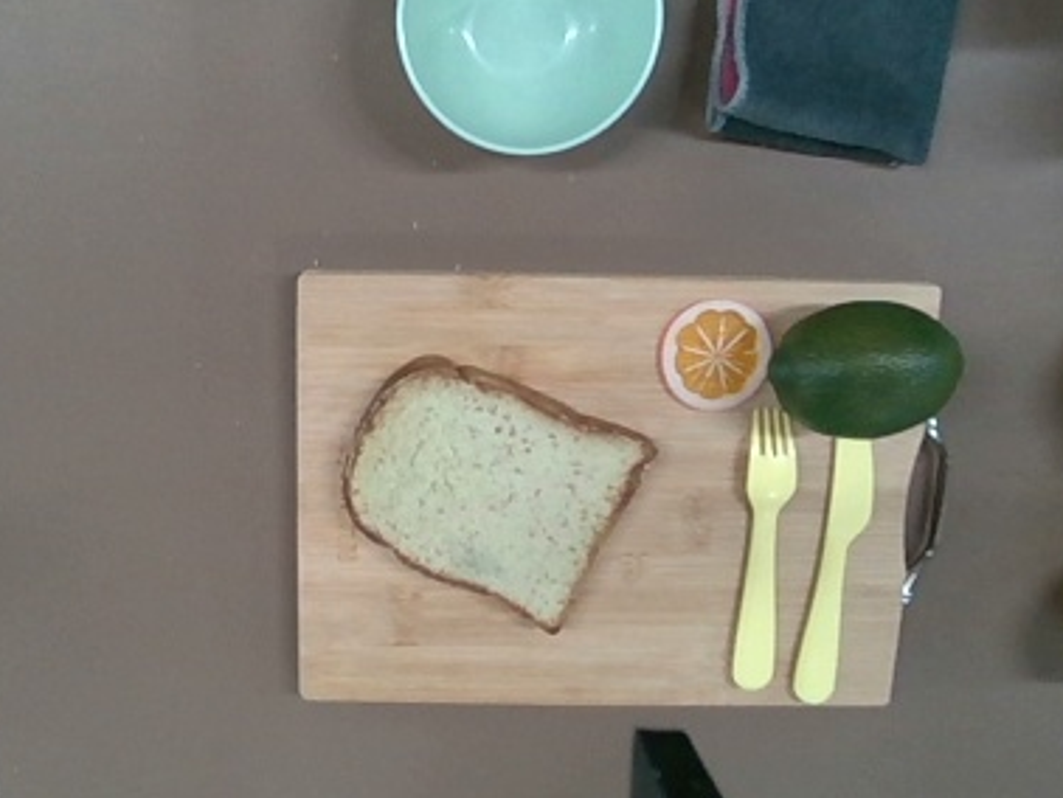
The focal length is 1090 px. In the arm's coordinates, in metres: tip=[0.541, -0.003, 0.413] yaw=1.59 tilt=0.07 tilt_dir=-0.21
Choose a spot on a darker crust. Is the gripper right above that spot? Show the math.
Darker crust: pixel (431, 366)
Spot straight below the gripper: (375, 331)
Error right in the picture ≈ 0.028 m
Error up in the picture ≈ -0.017 m
Picture right, in the arm's axes = (cos(yaw), sin(yaw)) = (cos(1.59), sin(1.59)) = (-0.019, 1.000)
Picture up, in the arm's axes = (-sin(yaw), cos(yaw)) = (-1.000, -0.019)
Move = error right × picture right + error up × picture up = 0.028 × (-0.019, 1.000) + (-0.017) × (-1.000, -0.019) = (0.016, 0.028) m
Target = tip + move = (0.541, -0.003) + (0.016, 0.028) = (0.557, 0.025) m
Length of the move = √(0.016² + 0.028²) = 0.032 m
Lined up (within 0.02 m)? 0.032 ≥ 0.02, so no
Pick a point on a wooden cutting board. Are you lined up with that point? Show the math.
Wooden cutting board: pixel (389, 633)
Spot straight below the gripper: (375, 331)
Error right in the picture ≈ 0.005 m
Error up in the picture ≈ -0.168 m
Picture right, in the arm's axes = (cos(yaw), sin(yaw)) = (cos(1.59), sin(1.59)) = (-0.019, 1.000)
Picture up, in the arm's axes = (-sin(yaw), cos(yaw)) = (-1.000, -0.019)
Move = error right × picture right + error up × picture up = 0.005 × (-0.019, 1.000) + (-0.168) × (-1.000, -0.019) = (0.168, 0.008) m
Target = tip + move = (0.541, -0.003) + (0.168, 0.008) = (0.709, 0.005) m
Length of the move = √(0.168² + 0.008²) = 0.168 m
Lined up (within 0.02 m)? 0.168 ≥ 0.02, so no
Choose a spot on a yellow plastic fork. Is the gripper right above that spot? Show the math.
Yellow plastic fork: pixel (769, 439)
Spot straight below the gripper: (375, 331)
Error right in the picture ≈ 0.202 m
Error up in the picture ≈ -0.058 m
Picture right, in the arm's axes = (cos(yaw), sin(yaw)) = (cos(1.59), sin(1.59)) = (-0.019, 1.000)
Picture up, in the arm's axes = (-sin(yaw), cos(yaw)) = (-1.000, -0.019)
Move = error right × picture right + error up × picture up = 0.202 × (-0.019, 1.000) + (-0.058) × (-1.000, -0.019) = (0.054, 0.203) m
Target = tip + move = (0.541, -0.003) + (0.054, 0.203) = (0.595, 0.200) m
Length of the move = √(0.054² + 0.203²) = 0.210 m
Lined up (within 0.02 m)? 0.210 ≥ 0.02, so no
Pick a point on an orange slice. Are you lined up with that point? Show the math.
Orange slice: pixel (712, 347)
Spot straight below the gripper: (375, 331)
Error right in the picture ≈ 0.172 m
Error up in the picture ≈ -0.009 m
Picture right, in the arm's axes = (cos(yaw), sin(yaw)) = (cos(1.59), sin(1.59)) = (-0.019, 1.000)
Picture up, in the arm's axes = (-sin(yaw), cos(yaw)) = (-1.000, -0.019)
Move = error right × picture right + error up × picture up = 0.172 × (-0.019, 1.000) + (-0.009) × (-1.000, -0.019) = (0.006, 0.172) m
Target = tip + move = (0.541, -0.003) + (0.006, 0.172) = (0.547, 0.169) m
Length of the move = √(0.006² + 0.172²) = 0.172 m
Lined up (within 0.02 m)? 0.172 ≥ 0.02, so no
